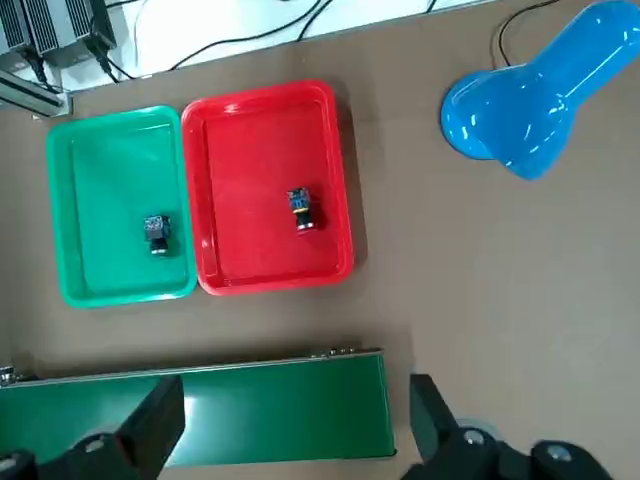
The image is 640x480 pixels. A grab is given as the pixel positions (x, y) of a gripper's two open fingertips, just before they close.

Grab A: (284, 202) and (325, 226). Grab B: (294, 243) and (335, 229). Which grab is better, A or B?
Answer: A

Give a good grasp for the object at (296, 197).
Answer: [[290, 214], [319, 206]]

